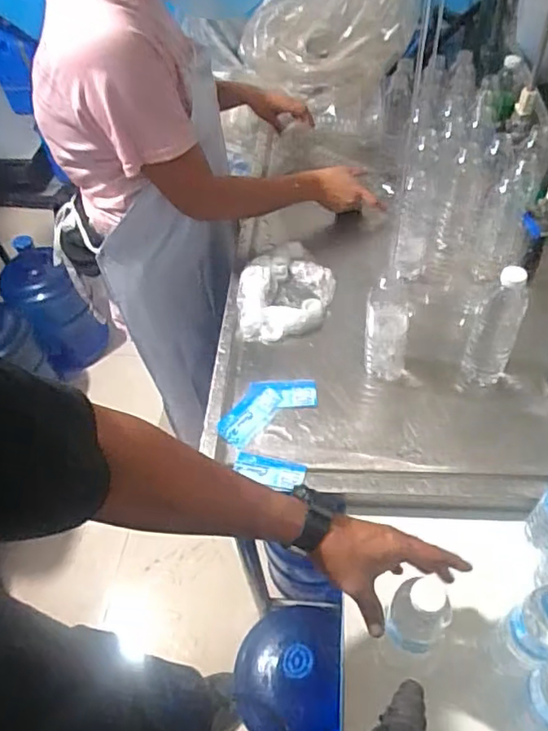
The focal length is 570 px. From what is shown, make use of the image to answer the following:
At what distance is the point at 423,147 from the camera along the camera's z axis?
3.179ft

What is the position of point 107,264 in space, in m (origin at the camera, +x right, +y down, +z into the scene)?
(-0.329, -0.203, 1.146)

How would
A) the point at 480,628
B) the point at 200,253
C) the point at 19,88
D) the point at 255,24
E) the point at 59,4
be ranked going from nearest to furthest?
the point at 480,628 < the point at 59,4 < the point at 200,253 < the point at 255,24 < the point at 19,88

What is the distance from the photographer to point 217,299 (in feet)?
3.841

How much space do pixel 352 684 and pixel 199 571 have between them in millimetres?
1026

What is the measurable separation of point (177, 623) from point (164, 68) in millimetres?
1361

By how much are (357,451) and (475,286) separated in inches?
16.23

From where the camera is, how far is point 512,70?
1.190 meters

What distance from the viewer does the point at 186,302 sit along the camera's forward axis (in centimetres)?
118.8

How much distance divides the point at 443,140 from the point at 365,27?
1.358 feet

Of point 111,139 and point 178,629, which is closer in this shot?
point 111,139

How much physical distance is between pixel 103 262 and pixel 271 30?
2.850 ft

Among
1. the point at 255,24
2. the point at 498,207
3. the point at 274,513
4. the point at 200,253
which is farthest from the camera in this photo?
the point at 255,24

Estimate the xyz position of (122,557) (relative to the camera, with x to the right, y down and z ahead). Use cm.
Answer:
(-45.4, 57.6, 176.4)

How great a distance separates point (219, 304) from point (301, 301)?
22.9 centimetres

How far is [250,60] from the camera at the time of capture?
1454 mm

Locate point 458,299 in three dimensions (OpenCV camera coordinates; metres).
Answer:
(0.334, -0.120, 1.004)

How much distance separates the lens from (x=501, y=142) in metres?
0.932

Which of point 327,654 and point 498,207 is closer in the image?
point 498,207

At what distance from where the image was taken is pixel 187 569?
5.459 feet

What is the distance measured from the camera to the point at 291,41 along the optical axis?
1.482 m

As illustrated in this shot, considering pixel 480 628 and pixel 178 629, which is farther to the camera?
pixel 178 629

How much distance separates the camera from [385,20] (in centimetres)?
121.1
